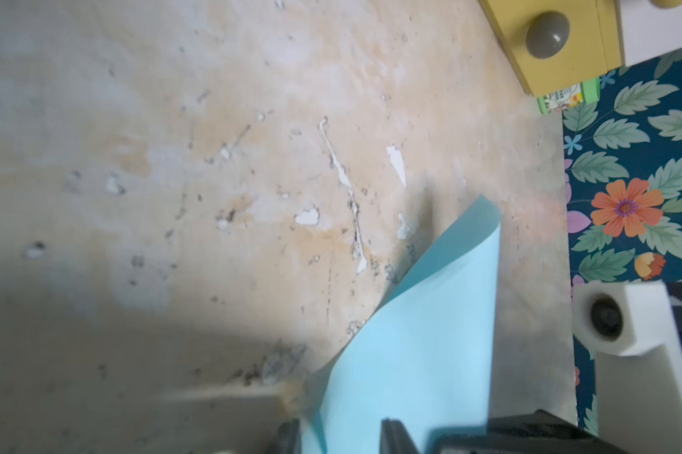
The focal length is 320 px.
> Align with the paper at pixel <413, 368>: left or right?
That's right.
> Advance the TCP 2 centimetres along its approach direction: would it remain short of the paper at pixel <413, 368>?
Yes.
